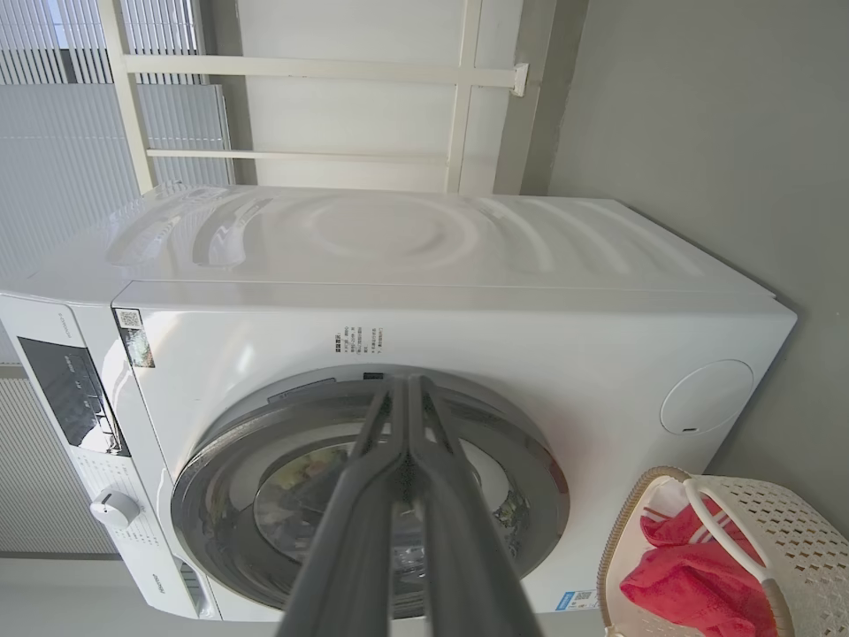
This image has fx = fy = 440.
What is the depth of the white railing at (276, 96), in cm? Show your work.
True size ≈ 77.5 cm
Opposite edges: (117, 96), (470, 96)
Size in pixels = 470 − 117 = 353 px
Depth = focal length × true size / size in pixels = 440 × 77.5 / 353 = 96.6 cm
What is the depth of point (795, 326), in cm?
42.7
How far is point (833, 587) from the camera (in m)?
0.32
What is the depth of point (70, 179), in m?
1.09
